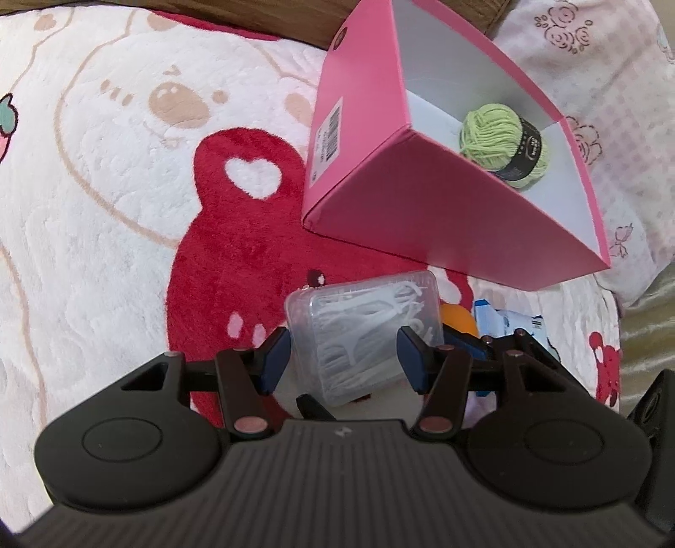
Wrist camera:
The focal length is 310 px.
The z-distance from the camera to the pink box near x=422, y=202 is 155mm.
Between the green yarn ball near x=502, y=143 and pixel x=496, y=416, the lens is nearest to pixel x=496, y=416.
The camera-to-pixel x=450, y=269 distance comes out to 255mm.
